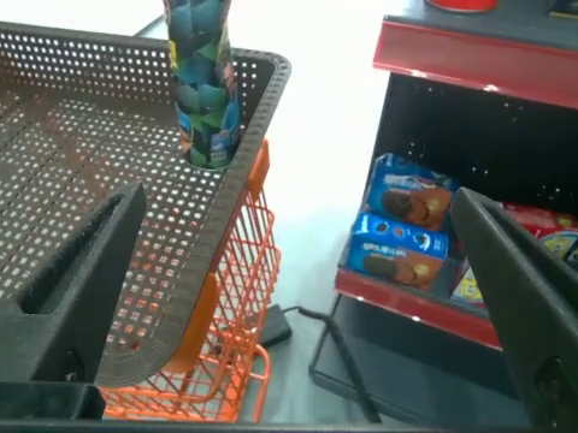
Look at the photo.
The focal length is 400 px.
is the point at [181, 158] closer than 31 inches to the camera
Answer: yes
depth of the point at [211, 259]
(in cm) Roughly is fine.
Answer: approximately 25 centimeters
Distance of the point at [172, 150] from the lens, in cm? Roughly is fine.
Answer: approximately 42 centimeters
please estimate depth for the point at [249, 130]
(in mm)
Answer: approximately 336 millimeters
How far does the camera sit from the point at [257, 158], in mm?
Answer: approximately 326 millimeters
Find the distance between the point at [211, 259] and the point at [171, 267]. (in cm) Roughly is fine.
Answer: approximately 9 centimeters
